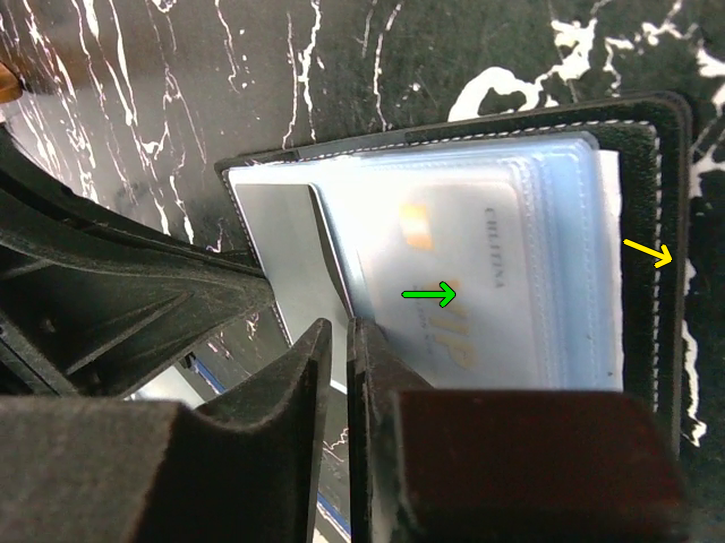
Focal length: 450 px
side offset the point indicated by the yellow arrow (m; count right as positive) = +0.063
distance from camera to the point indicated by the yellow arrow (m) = 0.080
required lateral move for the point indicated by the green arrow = right
